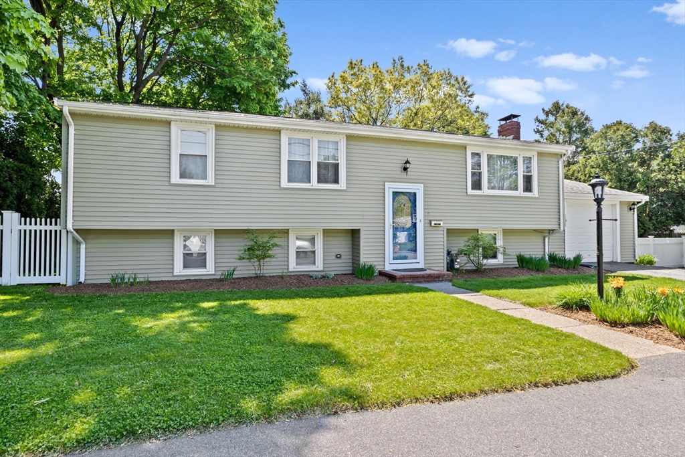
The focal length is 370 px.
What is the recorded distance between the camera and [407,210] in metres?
10.8

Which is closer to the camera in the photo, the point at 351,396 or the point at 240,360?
the point at 351,396

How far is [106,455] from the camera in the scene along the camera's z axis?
225 centimetres

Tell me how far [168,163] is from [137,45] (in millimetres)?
8948

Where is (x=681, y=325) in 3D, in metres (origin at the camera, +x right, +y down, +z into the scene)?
(4.41, 1.26, 4.76)

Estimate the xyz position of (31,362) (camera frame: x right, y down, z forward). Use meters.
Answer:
(-3.10, 1.34, 3.65)

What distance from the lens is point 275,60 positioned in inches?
603

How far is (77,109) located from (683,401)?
425 inches

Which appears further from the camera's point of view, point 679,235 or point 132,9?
point 679,235

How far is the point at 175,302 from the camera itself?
667cm

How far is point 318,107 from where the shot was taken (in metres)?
28.2

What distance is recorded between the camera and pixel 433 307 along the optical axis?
253 inches

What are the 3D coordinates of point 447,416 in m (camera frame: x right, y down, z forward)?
(0.81, 1.45, 2.82)

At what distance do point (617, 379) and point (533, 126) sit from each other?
41.0 m

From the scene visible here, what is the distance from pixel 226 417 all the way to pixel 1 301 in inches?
256

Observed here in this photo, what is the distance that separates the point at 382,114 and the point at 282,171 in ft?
59.9

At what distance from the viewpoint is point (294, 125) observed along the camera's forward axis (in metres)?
9.57

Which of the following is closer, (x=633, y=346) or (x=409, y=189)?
(x=633, y=346)

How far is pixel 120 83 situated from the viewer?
595 inches

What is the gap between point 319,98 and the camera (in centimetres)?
2875

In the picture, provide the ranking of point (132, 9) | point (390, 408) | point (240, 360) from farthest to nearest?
point (132, 9), point (240, 360), point (390, 408)

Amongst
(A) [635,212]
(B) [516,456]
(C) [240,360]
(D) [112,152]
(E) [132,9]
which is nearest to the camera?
(B) [516,456]

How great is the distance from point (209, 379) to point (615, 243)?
16744 mm
